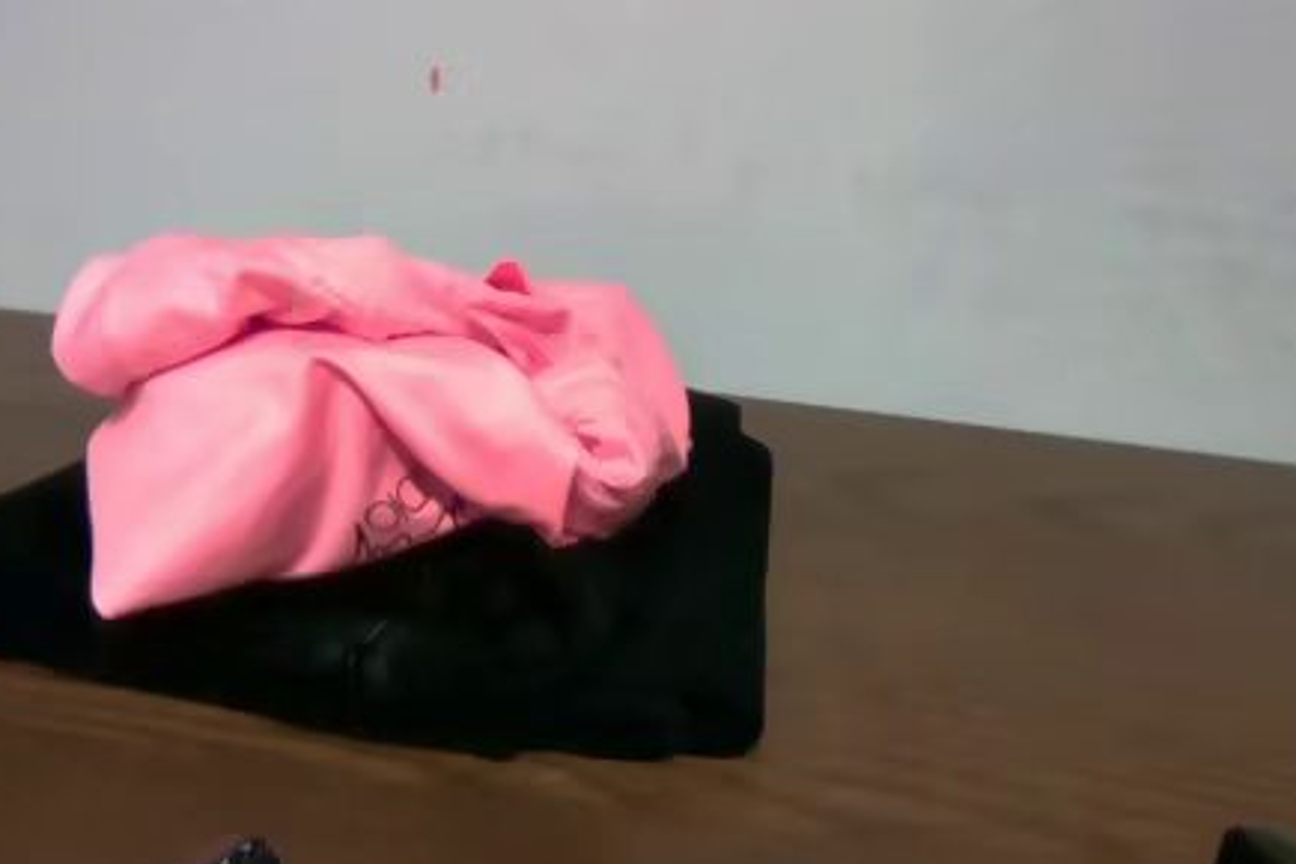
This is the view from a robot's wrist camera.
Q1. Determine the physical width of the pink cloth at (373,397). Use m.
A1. approximately 0.094 metres

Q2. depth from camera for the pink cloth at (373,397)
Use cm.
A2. approximately 28.0 centimetres

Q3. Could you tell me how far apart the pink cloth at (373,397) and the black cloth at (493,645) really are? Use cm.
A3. approximately 9.1 centimetres

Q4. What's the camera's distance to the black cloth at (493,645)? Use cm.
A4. approximately 32.3 centimetres

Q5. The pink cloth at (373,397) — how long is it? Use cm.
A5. approximately 21.3 centimetres

